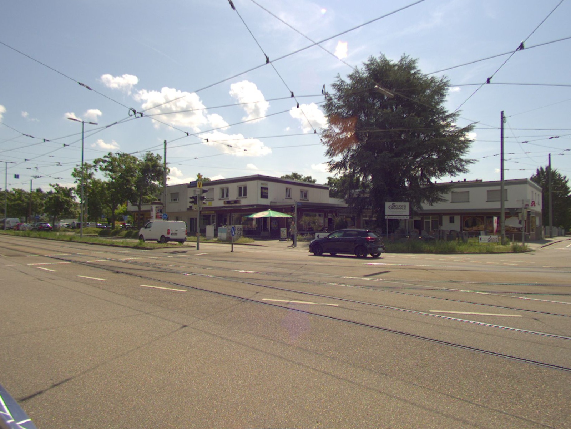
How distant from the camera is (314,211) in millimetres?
42137

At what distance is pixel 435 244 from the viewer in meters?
29.8

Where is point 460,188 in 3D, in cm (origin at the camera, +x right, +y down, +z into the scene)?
(2238, -320, 4605)

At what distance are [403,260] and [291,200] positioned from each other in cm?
2721

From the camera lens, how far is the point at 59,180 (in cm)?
3256

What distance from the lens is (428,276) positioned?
11566 millimetres

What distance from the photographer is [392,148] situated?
35.0 m

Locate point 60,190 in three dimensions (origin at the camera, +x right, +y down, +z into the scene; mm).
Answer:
(-44519, -4597, 69274)

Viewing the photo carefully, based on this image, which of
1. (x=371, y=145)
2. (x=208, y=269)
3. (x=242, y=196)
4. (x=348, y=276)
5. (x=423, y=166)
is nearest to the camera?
(x=348, y=276)

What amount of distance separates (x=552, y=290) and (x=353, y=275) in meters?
5.08

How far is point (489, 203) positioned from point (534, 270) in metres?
34.2

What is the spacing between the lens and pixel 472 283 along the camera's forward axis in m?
10.1

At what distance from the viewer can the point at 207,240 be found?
36206 millimetres

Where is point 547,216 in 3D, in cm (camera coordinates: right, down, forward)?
(5590, 33, 7743)

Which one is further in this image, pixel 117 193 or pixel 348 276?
pixel 117 193

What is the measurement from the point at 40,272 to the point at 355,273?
10.1m

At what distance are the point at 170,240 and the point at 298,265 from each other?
15.9m

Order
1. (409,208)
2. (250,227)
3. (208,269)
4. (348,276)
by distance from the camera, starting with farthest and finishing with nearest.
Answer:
1. (250,227)
2. (409,208)
3. (208,269)
4. (348,276)

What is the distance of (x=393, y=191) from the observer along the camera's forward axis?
121 feet

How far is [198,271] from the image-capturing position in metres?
11.9

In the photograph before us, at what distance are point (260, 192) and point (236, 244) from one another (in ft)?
32.4

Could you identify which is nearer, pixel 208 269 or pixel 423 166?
pixel 208 269

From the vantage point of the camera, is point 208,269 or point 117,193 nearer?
point 208,269
